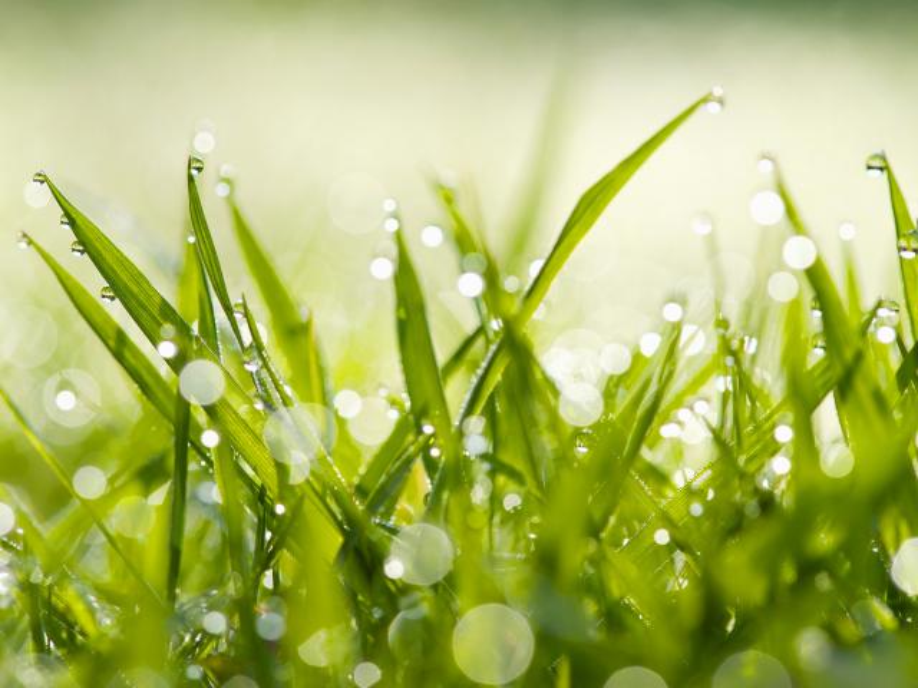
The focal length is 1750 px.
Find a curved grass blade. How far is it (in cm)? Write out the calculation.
Pixel: (565, 251)
Opposite edges: (459, 420), (709, 93)
Size in pixels = √((709 - 459)² + (420 - 93)²) = 412 px
True size ≈ 4.1 cm
Depth = focal length × true size / size in pixels = 1750 × 4.1 / 412 = 17.4 cm
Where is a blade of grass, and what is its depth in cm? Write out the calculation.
Pixel: (281, 314)
Opposite edges: (227, 182), (322, 403)
Size in pixels = √((322 - 227)² + (403 - 182)²) = 241 px
True size ≈ 2.7 cm
Depth = focal length × true size / size in pixels = 1750 × 2.7 / 241 = 19.6 cm
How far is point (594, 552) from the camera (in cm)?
15.7
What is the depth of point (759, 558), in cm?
14.9
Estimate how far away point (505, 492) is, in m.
0.182
